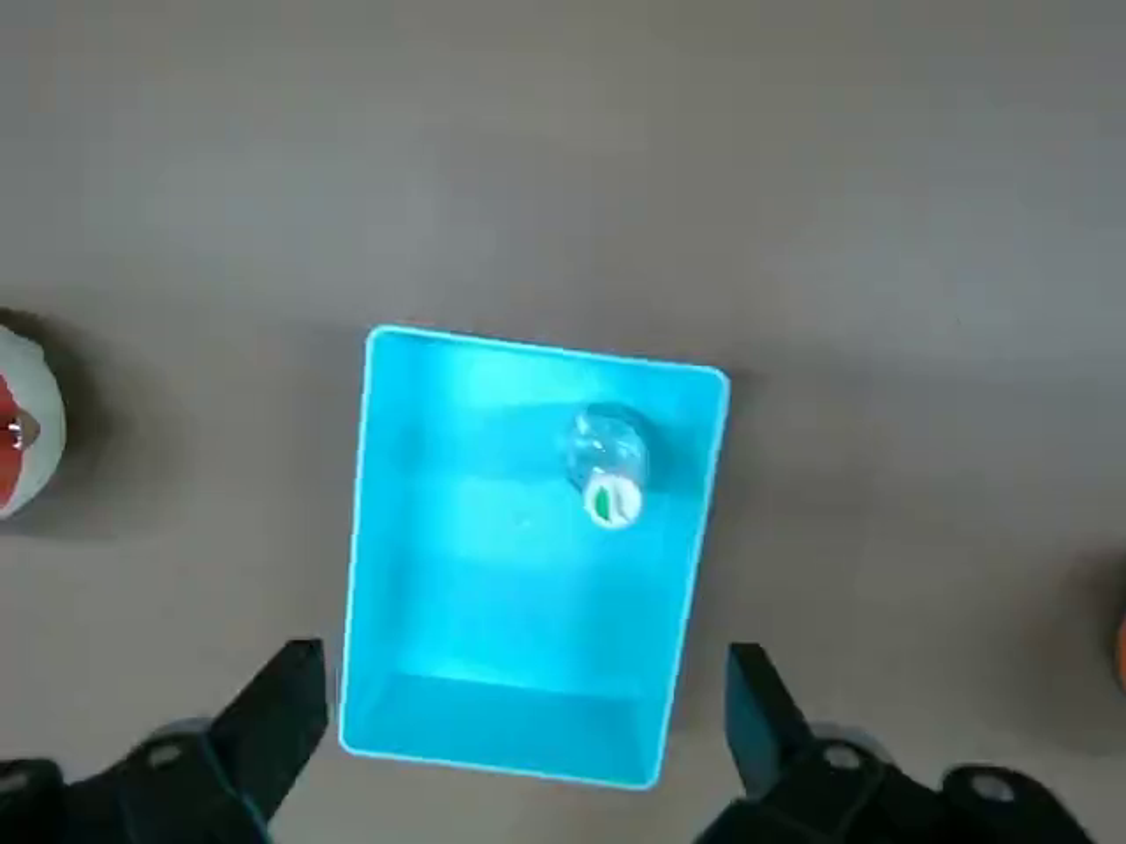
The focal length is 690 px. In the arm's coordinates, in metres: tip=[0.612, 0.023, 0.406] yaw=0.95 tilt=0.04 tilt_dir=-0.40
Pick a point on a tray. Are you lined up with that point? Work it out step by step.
Tray: at (396, 581)
Where the gripper would land: (560, 412)
Error right in the picture: about -0.139 m
Error up in the picture: about -0.142 m
Picture right, in the arm's axes = (cos(yaw), sin(yaw)) = (cos(0.95), sin(0.95)) = (0.582, 0.813)
Picture up, in the arm's axes = (-sin(yaw), cos(yaw)) = (-0.813, 0.582)
Move = error right * picture right + error up * picture up = -0.139 * (0.582, 0.813) + (-0.142) * (-0.813, 0.582) = (0.035, -0.196) m
Goal = tip + move = (0.612, 0.023) + (0.035, -0.196) = (0.647, -0.173) m
Distance to move = sqrt(0.035^2 + (-0.196)^2) = 0.199 m
Lined up (within 0.02 m)? 0.199 >= 0.02, so no
